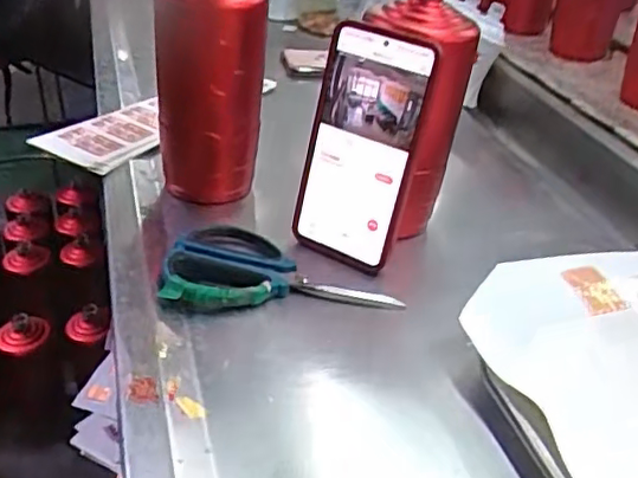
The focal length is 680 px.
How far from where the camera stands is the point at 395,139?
18.65 inches

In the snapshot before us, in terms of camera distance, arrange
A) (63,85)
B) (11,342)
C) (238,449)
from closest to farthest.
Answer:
(238,449), (11,342), (63,85)

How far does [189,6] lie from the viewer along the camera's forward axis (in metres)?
0.52

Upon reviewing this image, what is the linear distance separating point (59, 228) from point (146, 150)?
72.9 centimetres

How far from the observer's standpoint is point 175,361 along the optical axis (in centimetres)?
40.7

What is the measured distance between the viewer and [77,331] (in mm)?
1040

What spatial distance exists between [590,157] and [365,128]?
316 mm

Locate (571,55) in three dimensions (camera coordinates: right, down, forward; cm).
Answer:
(37.3, -27.2, 100.7)

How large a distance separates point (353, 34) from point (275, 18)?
670 mm

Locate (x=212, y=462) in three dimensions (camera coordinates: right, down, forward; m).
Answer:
(-0.056, 0.117, 0.357)

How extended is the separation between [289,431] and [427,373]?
0.315 ft

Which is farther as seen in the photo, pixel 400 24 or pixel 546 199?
pixel 546 199

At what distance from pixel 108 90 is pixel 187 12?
258 mm

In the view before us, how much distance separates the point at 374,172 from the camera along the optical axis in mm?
488

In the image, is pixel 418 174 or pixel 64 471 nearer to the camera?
pixel 418 174

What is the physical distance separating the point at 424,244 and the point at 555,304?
0.475ft

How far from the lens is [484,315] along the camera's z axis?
1.398 feet

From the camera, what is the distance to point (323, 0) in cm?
103.8

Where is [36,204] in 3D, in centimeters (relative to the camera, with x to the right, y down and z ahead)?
(-54.1, -6.7, 130.5)

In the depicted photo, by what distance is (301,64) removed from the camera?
902 millimetres

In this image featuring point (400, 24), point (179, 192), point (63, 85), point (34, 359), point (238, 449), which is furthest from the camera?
point (63, 85)

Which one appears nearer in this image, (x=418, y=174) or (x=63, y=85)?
(x=418, y=174)

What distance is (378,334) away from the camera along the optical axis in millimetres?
448
